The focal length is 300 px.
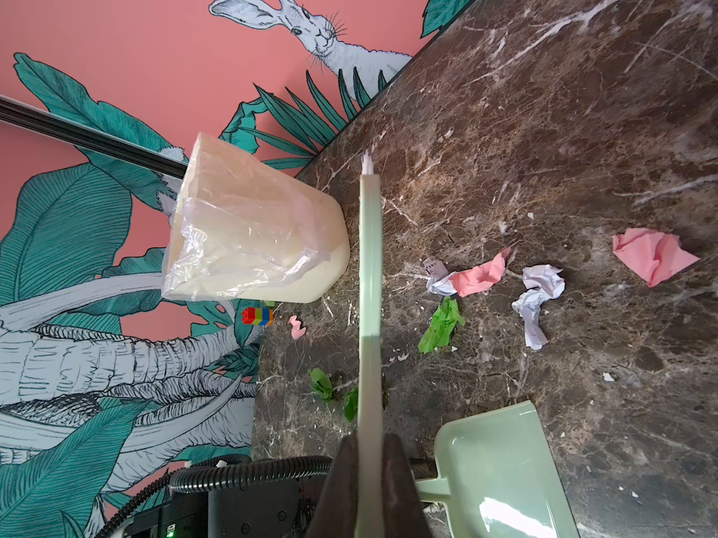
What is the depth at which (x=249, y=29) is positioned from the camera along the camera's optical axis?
1.757 ft

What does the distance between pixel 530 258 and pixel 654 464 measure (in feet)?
0.58

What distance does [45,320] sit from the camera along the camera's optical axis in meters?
0.65

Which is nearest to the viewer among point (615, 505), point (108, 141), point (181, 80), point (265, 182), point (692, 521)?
point (692, 521)

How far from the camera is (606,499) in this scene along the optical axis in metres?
0.23

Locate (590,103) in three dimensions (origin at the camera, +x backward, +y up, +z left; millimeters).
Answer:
(-291, 150, -224)

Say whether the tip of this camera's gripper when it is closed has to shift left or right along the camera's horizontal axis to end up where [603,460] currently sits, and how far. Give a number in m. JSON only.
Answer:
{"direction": "right", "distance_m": 0.196}

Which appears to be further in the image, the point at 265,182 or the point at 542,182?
the point at 265,182

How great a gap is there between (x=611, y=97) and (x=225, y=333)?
2.965 ft

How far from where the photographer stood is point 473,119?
400mm

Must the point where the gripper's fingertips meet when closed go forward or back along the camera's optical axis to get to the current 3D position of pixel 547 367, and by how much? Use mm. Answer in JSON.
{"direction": "forward", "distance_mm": 185}

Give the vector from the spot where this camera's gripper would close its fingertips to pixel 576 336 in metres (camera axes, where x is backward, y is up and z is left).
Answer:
(-0.171, -0.003, -0.194)

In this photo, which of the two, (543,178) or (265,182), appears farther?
(265,182)

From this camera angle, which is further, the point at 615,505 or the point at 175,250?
the point at 175,250

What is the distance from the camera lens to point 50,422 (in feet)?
2.03

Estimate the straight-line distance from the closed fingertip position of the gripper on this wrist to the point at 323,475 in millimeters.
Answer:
260

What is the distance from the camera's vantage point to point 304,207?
1.575 feet

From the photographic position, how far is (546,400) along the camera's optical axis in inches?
10.75

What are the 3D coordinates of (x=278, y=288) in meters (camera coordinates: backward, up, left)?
(-0.541, -0.035, 0.142)

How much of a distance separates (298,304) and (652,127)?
0.63m

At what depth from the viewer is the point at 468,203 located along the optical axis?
15.03 inches

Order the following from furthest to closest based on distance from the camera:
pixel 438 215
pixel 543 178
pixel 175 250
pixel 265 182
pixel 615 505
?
pixel 175 250 → pixel 265 182 → pixel 438 215 → pixel 543 178 → pixel 615 505

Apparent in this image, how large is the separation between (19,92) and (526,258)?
3.314 ft

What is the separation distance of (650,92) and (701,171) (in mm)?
80

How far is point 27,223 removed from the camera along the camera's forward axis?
66.8 centimetres

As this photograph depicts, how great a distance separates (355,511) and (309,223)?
42.0cm

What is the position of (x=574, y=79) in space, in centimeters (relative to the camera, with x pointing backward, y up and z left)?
(-30.8, 18.0, -22.0)
